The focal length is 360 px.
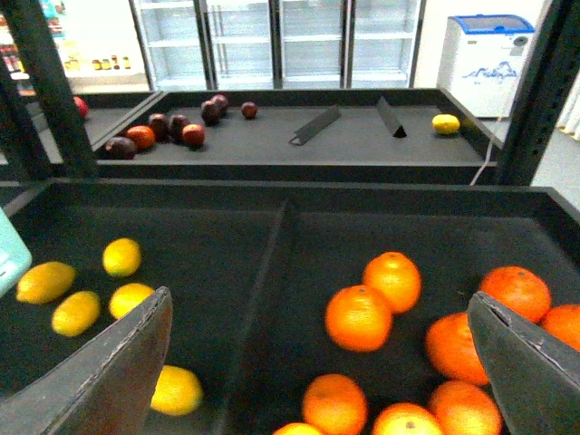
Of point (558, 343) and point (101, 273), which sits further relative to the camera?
point (101, 273)

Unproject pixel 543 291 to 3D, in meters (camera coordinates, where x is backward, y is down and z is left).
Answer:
(-0.506, 0.098, -0.359)

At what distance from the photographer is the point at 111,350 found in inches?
2.85

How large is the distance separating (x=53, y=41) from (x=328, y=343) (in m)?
0.863

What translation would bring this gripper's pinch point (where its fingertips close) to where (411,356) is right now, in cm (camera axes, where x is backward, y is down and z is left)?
(-41.8, 17.2, -16.8)

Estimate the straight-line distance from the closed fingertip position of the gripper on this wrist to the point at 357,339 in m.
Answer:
0.420

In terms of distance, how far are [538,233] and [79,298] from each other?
88.8 centimetres

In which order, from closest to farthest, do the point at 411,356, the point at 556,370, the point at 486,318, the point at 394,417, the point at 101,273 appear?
the point at 556,370, the point at 486,318, the point at 394,417, the point at 411,356, the point at 101,273

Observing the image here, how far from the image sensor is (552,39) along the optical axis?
638 millimetres

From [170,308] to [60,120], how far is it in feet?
3.141

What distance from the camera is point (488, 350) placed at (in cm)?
9.1

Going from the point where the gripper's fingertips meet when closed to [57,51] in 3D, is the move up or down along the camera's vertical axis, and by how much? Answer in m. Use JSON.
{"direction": "up", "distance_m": 0.409}

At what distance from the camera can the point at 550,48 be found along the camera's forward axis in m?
0.648

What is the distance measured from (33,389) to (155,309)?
0.028m

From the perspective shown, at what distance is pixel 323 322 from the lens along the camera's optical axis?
0.585 meters

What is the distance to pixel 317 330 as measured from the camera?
1.873 feet

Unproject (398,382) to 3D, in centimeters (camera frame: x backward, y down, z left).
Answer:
(-48.4, 21.7, -14.6)

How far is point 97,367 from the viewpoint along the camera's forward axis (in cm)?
6.8

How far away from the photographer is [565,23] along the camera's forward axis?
2.034 ft

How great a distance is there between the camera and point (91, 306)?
0.582 metres

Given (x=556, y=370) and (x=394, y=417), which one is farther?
(x=394, y=417)

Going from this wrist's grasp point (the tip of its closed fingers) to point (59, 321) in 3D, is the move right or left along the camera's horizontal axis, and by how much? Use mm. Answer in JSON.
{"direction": "left", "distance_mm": 363}

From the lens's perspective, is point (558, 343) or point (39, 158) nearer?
point (558, 343)

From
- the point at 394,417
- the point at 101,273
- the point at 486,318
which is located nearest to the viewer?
the point at 486,318

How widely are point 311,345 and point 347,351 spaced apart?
0.179 ft

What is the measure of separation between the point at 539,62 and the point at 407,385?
2.073 feet

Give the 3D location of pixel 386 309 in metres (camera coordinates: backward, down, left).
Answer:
(-0.516, 0.125, -0.138)
